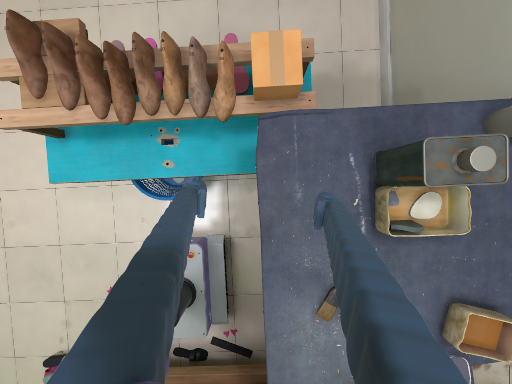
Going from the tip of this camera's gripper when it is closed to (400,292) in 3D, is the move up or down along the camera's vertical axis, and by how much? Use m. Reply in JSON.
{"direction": "down", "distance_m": 0.029}

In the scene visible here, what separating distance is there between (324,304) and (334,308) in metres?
0.029

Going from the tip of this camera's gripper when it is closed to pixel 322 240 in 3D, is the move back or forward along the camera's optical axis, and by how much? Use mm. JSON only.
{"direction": "forward", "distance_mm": 266}

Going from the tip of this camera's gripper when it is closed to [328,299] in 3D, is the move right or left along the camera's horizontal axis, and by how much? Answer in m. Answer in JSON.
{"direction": "right", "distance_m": 0.185}

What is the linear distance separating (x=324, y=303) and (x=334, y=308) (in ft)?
0.098

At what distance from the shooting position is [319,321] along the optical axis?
57.7cm

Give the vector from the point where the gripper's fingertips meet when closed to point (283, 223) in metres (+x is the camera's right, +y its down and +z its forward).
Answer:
(0.067, 0.069, 0.267)

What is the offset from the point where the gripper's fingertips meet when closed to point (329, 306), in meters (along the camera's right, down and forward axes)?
(0.188, 0.287, 0.258)

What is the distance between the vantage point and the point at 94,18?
143.3cm

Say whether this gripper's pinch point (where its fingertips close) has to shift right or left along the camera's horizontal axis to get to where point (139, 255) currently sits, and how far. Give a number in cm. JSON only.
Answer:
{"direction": "left", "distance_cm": 6.2}

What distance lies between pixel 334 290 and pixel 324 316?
0.075 metres

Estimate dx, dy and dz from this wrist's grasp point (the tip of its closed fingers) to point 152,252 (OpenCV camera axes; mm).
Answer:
(-58, 15, -198)

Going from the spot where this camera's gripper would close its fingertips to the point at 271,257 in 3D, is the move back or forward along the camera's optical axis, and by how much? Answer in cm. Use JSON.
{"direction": "forward", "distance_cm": 27.1}

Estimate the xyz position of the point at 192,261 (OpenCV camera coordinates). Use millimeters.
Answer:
(-369, 404, 1235)

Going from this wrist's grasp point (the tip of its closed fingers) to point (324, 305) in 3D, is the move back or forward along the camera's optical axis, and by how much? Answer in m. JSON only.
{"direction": "forward", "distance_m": 0.258}

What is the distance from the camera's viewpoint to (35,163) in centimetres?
148.1

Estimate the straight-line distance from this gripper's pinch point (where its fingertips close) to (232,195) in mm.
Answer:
1164

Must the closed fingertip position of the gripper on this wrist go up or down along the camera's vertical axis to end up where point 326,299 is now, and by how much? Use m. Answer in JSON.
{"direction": "down", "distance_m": 0.269}

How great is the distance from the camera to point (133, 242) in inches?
58.46

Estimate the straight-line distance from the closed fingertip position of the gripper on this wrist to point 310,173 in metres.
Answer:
0.301
